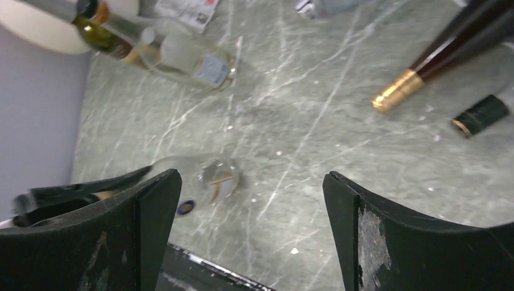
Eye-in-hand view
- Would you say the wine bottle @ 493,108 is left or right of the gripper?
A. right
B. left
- A.
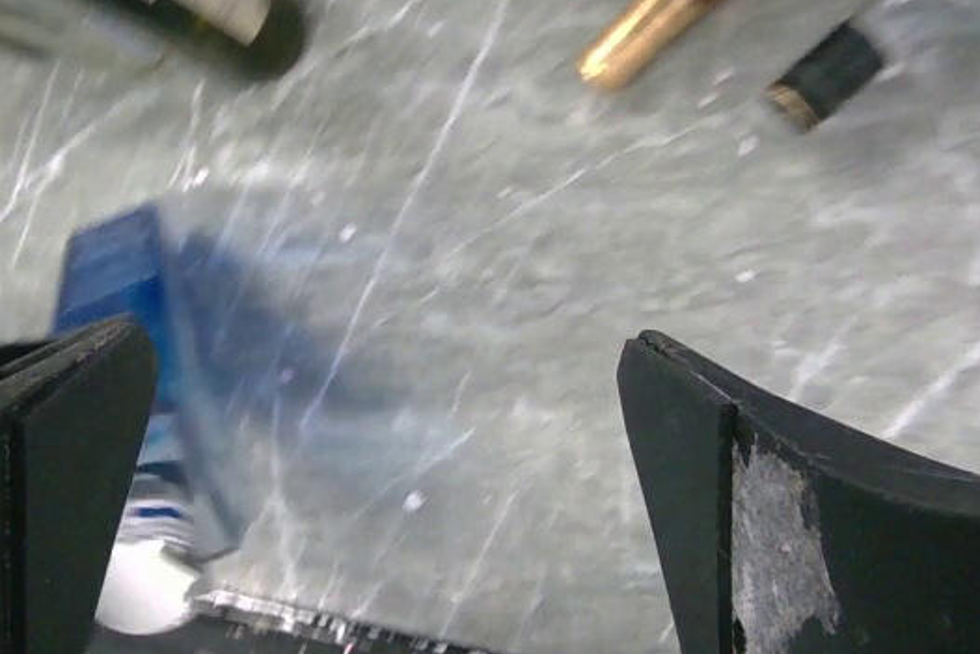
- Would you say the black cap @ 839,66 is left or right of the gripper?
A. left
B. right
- B.
